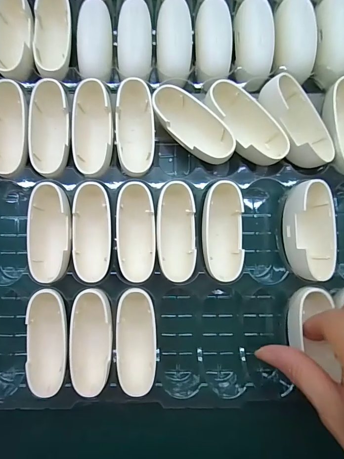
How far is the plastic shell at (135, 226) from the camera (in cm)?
22.9
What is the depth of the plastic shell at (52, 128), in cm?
23.3
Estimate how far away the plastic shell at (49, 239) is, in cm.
22.9
